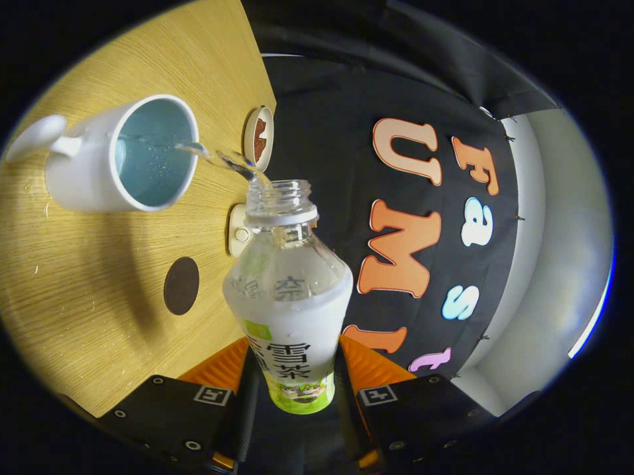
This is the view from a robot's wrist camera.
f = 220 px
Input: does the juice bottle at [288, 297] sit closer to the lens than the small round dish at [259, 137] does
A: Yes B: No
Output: A: Yes
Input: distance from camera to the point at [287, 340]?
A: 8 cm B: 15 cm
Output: A: 8 cm
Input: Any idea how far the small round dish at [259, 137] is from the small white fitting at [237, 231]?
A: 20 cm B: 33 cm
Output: B: 33 cm
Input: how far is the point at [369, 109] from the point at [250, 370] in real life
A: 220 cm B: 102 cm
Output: B: 102 cm
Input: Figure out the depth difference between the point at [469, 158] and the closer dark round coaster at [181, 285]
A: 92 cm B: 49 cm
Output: B: 49 cm
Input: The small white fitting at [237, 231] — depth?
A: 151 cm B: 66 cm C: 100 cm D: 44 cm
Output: D: 44 cm
